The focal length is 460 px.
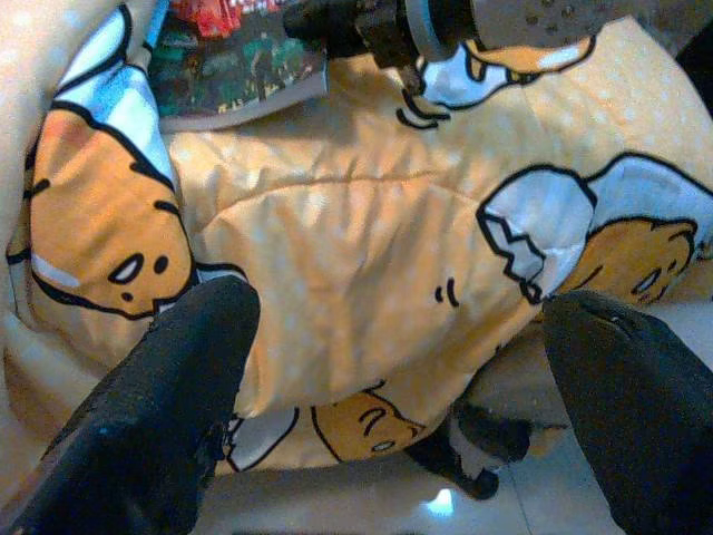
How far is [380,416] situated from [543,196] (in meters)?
0.33

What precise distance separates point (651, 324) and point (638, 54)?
440 millimetres

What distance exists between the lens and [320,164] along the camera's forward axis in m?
0.31

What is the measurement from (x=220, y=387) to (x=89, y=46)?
0.29 metres

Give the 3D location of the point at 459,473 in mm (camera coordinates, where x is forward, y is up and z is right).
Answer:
(755, -340, 162)

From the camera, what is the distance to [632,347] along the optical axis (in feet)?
0.24

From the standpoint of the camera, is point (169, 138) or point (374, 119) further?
point (374, 119)

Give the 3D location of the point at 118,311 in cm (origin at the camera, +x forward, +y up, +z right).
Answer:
(29.3, -2.8, -15.7)

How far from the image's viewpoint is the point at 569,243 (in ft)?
1.23

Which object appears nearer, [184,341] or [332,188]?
[184,341]

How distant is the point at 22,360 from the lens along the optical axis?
30.0 centimetres

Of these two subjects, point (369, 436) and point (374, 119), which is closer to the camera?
point (374, 119)

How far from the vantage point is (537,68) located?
378 millimetres

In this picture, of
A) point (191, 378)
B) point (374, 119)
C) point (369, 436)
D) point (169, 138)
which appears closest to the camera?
point (191, 378)

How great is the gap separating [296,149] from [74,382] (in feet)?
0.78

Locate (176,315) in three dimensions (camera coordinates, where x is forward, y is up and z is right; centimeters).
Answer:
(7.7, -0.8, -3.2)

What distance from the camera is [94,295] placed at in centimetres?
28.7

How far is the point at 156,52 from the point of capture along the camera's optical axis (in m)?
0.34

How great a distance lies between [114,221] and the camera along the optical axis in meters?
0.27

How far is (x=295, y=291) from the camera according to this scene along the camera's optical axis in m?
0.32

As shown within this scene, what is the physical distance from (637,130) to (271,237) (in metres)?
0.31

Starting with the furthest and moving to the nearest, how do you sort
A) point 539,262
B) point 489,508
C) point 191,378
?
point 489,508
point 539,262
point 191,378

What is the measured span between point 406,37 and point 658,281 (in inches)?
14.22
